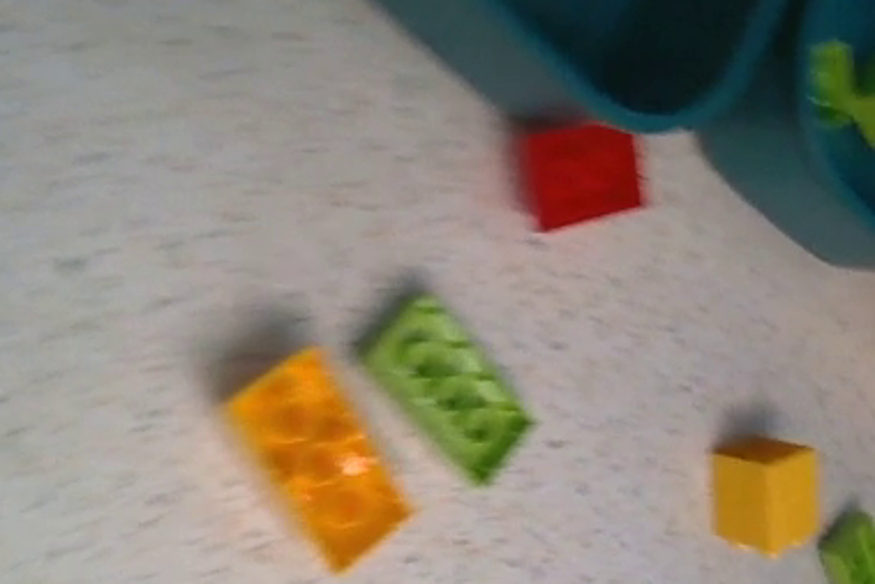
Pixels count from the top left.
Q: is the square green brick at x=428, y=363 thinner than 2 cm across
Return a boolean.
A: False
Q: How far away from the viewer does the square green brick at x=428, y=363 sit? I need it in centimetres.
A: Approximately 29.3 cm
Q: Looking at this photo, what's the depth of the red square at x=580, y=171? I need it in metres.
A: Approximately 0.300 m
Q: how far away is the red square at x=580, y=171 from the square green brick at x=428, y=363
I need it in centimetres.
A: Approximately 8.2 cm
